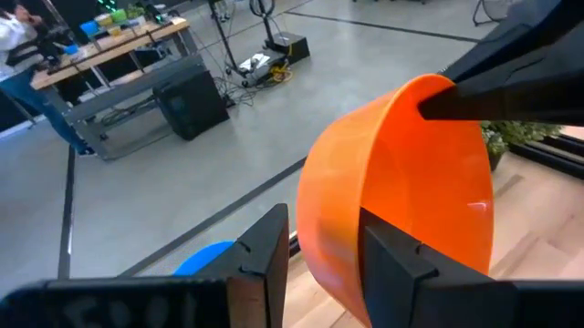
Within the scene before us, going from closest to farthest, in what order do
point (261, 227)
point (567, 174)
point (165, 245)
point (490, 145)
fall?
point (261, 227) < point (490, 145) < point (567, 174) < point (165, 245)

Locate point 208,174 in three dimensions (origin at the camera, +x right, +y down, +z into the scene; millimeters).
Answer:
(-645, 58, 2216)

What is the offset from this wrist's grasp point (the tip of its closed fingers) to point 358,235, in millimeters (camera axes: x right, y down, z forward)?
(10, 2, -18)

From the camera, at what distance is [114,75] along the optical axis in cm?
406.5

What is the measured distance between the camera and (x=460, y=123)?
15.9cm

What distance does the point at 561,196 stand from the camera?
1.536 feet

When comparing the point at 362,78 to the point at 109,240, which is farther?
the point at 362,78

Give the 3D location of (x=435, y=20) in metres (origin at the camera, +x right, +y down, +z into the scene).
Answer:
(1.609, -1.671, 3.339)

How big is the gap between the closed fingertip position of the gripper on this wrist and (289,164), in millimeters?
1959

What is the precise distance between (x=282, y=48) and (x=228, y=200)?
214.6cm

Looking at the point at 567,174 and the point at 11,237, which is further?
the point at 11,237

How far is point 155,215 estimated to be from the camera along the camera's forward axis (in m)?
2.009

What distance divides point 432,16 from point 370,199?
4.046 metres

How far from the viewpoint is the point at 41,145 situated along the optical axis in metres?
3.466

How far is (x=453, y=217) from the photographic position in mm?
169

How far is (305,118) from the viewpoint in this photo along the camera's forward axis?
2475 mm

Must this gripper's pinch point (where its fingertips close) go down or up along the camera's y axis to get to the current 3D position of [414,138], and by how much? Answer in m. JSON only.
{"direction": "up", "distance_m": 0.035}

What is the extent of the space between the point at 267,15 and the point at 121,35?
1.404 meters

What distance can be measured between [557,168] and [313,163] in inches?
23.04

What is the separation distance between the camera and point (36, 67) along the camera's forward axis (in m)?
2.354

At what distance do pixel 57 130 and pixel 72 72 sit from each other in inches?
26.30

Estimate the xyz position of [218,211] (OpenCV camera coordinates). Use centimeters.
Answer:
(-48.5, 28.8, 188.4)

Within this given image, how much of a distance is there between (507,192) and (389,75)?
7.883 feet

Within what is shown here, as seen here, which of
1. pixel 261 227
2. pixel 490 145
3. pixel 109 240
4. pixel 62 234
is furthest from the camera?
pixel 62 234

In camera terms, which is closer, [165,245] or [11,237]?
[165,245]

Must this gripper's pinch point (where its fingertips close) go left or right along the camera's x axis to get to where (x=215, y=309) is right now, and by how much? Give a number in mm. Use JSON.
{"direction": "left", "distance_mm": 20}

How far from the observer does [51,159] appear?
3.090 m
